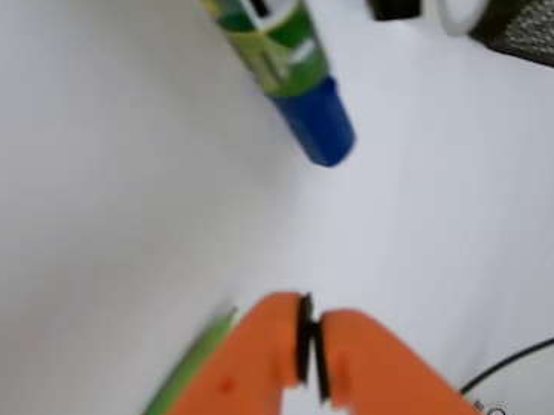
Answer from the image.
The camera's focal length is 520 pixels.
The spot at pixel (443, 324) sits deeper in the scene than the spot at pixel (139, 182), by 26 cm.
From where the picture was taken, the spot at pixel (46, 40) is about 10 cm away.
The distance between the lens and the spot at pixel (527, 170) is 39 cm.
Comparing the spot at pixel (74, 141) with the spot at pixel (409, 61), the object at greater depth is the spot at pixel (409, 61).
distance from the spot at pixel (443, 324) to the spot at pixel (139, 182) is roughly 32 cm
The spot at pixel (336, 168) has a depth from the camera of 18 cm.
